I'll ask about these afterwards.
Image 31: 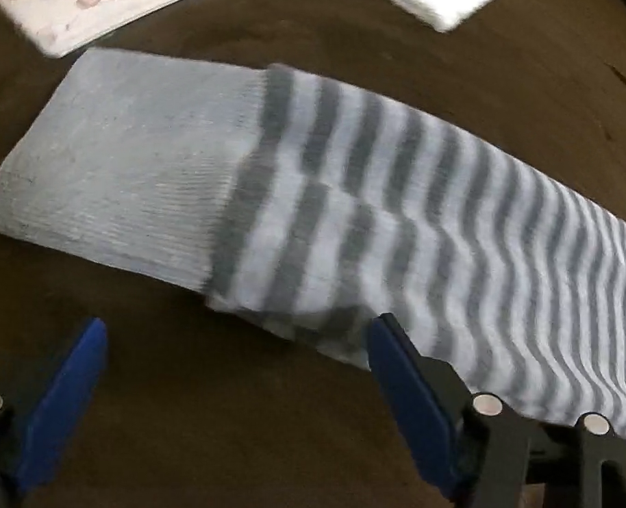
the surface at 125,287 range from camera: 0.114 m
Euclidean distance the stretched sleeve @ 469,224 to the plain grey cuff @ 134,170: 0.115 m
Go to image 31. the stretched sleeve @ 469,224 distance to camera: 0.145 m
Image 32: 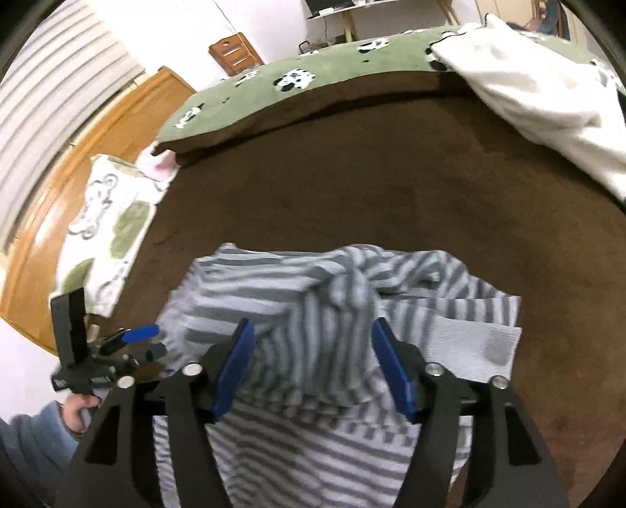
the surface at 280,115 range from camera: 0.538 m
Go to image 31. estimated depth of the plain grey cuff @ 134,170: 0.115 m
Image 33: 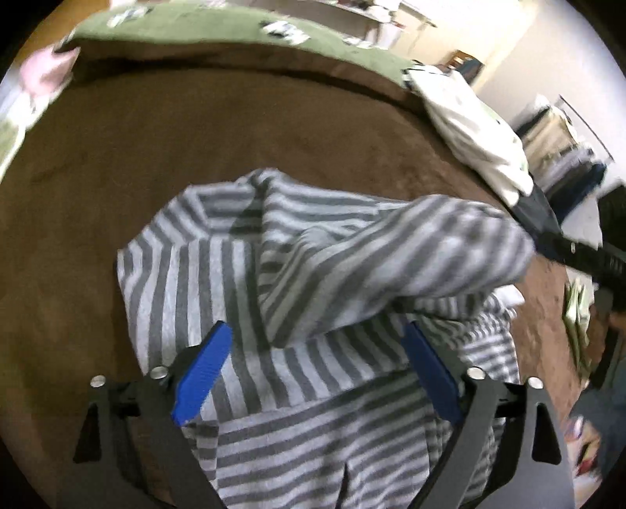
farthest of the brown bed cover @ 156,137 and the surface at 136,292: the brown bed cover @ 156,137
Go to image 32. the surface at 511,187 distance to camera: 0.226 m
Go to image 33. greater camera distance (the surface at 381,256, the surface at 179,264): the surface at 179,264
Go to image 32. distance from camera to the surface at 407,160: 0.330 m
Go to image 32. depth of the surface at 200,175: 0.666 m
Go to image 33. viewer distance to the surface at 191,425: 0.116 m
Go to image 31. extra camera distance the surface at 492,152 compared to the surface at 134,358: 0.037 m
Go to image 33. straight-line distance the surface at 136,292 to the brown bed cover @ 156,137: 0.224 m
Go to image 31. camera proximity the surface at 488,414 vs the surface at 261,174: the surface at 488,414
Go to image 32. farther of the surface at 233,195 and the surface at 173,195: the surface at 173,195
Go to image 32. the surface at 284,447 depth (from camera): 0.187 m
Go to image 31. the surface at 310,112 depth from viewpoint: 0.133 m
